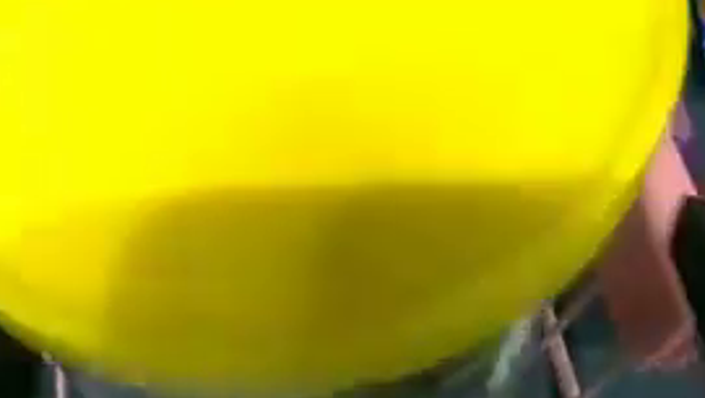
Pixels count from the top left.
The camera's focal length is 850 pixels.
Point (214, 1) lies at roughly 0.07 m from the camera.
The distance separating point (560, 81) and point (178, 42) is roughly 0.03 m.
The camera is separated from point (178, 42) by 0.07 m.
In this image, the depth of point (560, 81) is roughly 0.07 m.
